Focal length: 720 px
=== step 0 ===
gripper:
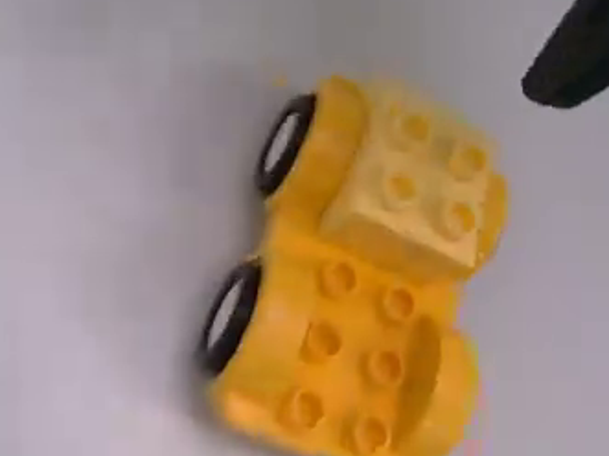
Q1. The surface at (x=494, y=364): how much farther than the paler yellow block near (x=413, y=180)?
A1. Taking the paler yellow block near (x=413, y=180) as the reference, the surface at (x=494, y=364) is farther away by 0.042 meters.

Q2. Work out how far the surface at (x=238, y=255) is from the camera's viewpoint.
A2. The z-distance from the camera to the surface at (x=238, y=255) is 0.178 meters.

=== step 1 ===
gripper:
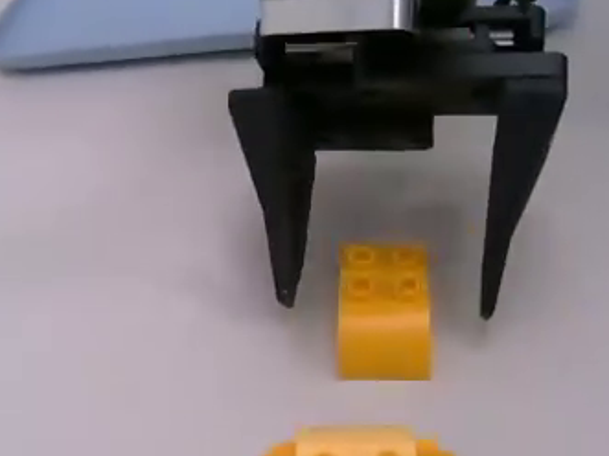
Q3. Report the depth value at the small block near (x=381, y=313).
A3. The camera is separated from the small block near (x=381, y=313) by 0.245 meters.

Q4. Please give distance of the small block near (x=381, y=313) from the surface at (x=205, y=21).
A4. The small block near (x=381, y=313) and the surface at (x=205, y=21) sit about 0.308 meters from each other.

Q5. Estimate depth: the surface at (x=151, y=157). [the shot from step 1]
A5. Looking through the camera, the surface at (x=151, y=157) is about 0.370 meters away.

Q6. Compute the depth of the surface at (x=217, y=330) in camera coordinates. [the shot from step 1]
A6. The surface at (x=217, y=330) sits 0.274 meters from the camera.

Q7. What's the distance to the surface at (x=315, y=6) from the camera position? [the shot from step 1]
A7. The camera sees the surface at (x=315, y=6) at a depth of 0.192 meters.

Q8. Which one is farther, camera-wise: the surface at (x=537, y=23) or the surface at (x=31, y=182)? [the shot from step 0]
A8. For the surface at (x=537, y=23) versus the surface at (x=31, y=182), the deeper object is the surface at (x=537, y=23).

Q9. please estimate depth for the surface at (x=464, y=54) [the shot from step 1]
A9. The picture puts the surface at (x=464, y=54) at a depth of 0.238 meters.

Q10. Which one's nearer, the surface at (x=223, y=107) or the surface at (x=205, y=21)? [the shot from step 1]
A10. Between the surface at (x=205, y=21) and the surface at (x=223, y=107), the nearer to the camera turns out to be the surface at (x=223, y=107).

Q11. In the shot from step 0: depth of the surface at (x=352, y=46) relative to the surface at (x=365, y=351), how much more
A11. Depth-wise, the surface at (x=352, y=46) exceeds the surface at (x=365, y=351) by 0.059 meters.

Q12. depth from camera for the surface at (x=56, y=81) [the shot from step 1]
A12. Measured from the camera, the surface at (x=56, y=81) is 0.443 meters away.

